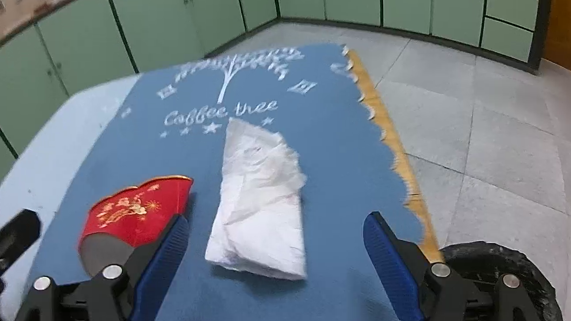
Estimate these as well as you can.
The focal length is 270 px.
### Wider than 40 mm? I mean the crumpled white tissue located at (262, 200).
yes

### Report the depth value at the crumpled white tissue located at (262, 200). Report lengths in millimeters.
173

